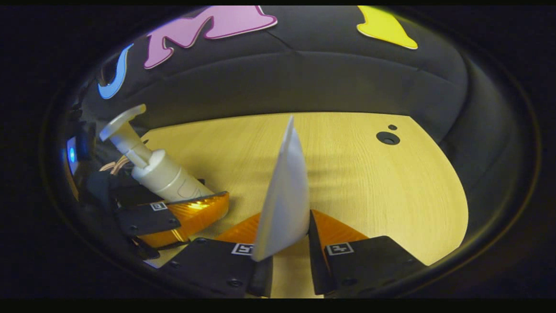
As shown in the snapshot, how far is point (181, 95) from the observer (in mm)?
392

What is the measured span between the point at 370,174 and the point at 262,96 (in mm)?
344

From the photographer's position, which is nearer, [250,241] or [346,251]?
[346,251]

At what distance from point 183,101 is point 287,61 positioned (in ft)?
1.368

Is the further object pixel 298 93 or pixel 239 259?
pixel 298 93

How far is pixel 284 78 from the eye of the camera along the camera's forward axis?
1.032ft

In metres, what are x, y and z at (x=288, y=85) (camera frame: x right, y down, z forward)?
(0.023, -0.209, 0.332)

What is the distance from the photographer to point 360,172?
202 mm

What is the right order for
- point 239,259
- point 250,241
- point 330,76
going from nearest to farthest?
point 239,259 → point 250,241 → point 330,76

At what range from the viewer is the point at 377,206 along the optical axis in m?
0.149

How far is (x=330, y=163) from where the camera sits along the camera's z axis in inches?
9.17

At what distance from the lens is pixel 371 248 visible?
0.175 feet

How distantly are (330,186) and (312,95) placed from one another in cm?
28.1

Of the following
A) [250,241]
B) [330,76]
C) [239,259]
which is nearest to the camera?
[239,259]

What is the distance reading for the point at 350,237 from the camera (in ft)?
0.260

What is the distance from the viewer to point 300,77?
0.305 meters

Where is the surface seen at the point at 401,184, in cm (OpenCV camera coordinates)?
(19.7, 4.7, 15.9)

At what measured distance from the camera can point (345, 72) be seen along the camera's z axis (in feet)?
0.866

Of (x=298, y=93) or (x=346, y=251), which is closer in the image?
(x=346, y=251)

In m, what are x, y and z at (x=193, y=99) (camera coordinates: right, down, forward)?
(-0.312, -0.239, 0.409)

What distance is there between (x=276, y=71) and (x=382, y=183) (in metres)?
0.354

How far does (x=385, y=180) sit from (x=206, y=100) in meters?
0.544

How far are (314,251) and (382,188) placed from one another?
164mm
